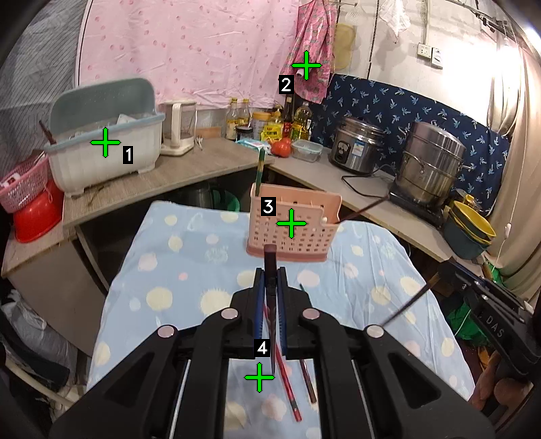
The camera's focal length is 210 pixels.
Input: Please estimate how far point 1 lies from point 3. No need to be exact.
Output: 0.54 metres
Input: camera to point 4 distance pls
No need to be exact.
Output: 0.24 metres
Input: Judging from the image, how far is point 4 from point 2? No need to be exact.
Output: 1.33 metres
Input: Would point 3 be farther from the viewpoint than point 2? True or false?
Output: false
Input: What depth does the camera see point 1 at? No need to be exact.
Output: 0.41 metres
